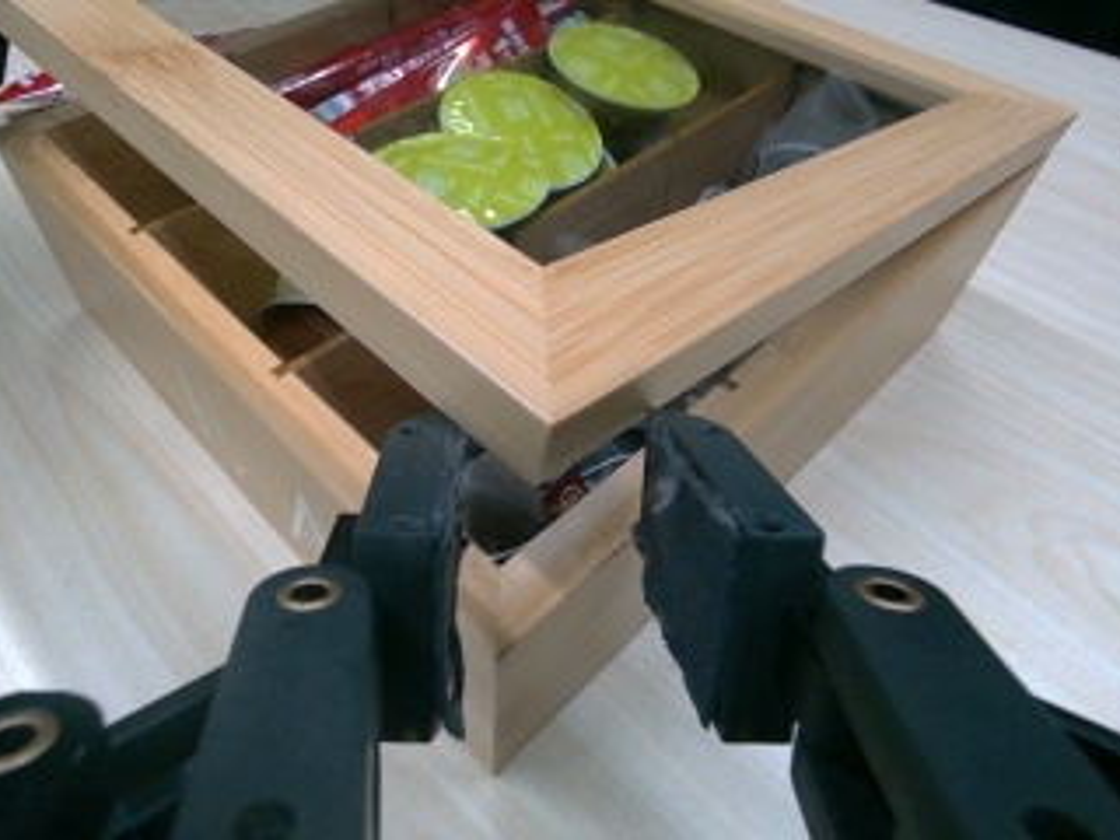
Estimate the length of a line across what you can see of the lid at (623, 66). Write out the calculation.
Actual size ≈ 5.1 cm
Edge pixels: (551, 43), (694, 90)
Apparent size = √((694 - 551)² + (90 - 43)²) = 151 px
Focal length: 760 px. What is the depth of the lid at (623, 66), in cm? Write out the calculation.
Depth = focal length × actual size / apparent size = 760 × 5.1 / 151 = 25.7 cm
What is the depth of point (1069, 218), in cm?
32.8
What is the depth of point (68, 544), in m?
0.224
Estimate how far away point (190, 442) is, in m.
0.249
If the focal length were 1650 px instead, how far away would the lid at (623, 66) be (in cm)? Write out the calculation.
Depth = focal length × actual size / apparent size = 1650 × 5.1 / 151 = 55.7 cm
